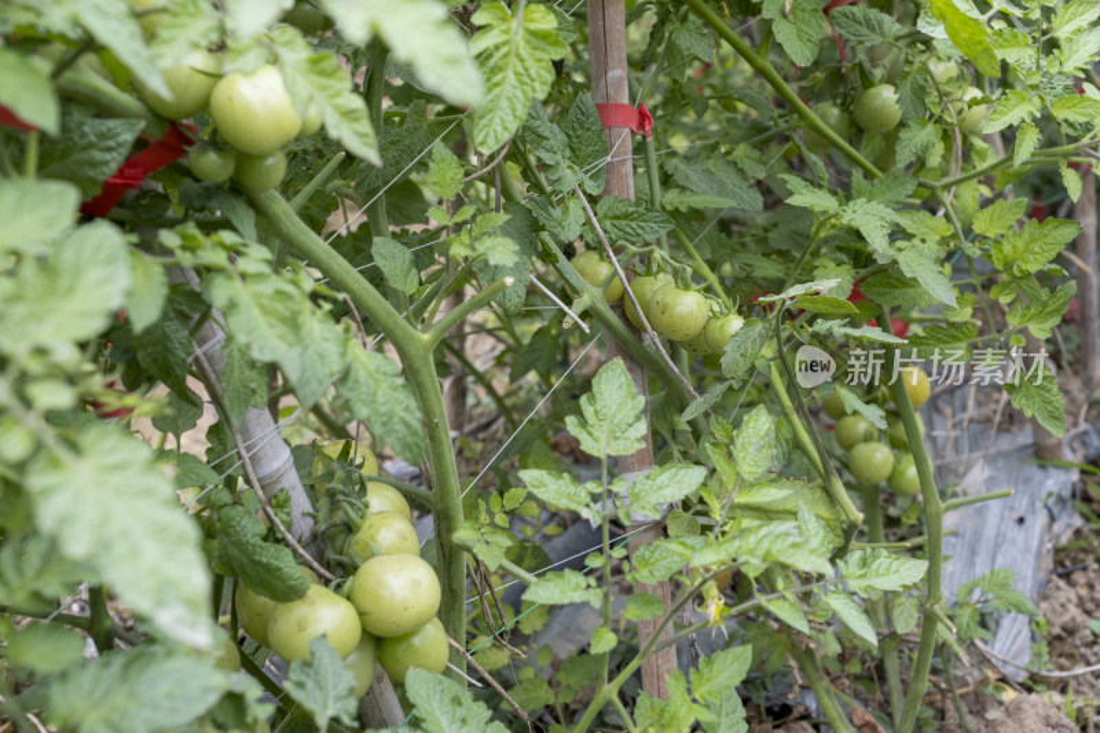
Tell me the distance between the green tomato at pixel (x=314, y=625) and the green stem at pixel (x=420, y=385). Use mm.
168
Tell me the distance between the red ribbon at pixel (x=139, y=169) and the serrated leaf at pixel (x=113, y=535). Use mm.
241
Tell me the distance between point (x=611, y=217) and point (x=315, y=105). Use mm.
382
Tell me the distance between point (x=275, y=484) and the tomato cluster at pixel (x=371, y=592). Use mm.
126
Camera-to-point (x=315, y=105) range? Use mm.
669
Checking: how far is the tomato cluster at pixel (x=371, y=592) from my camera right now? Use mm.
814
